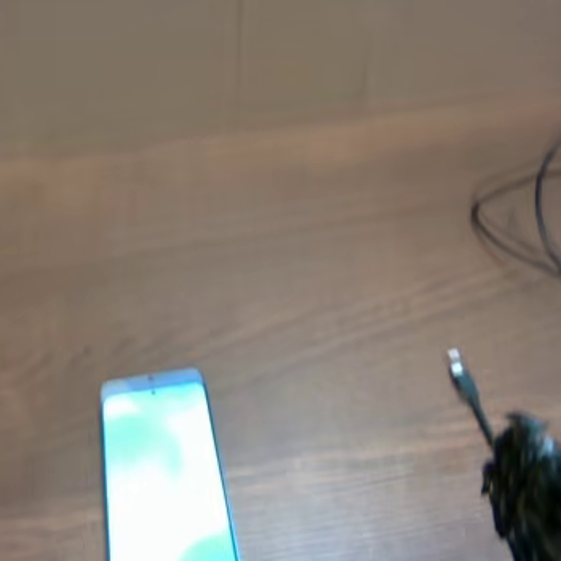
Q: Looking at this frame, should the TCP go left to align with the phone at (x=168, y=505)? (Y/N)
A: Y.
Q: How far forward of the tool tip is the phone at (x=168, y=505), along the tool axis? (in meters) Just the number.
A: 0.154
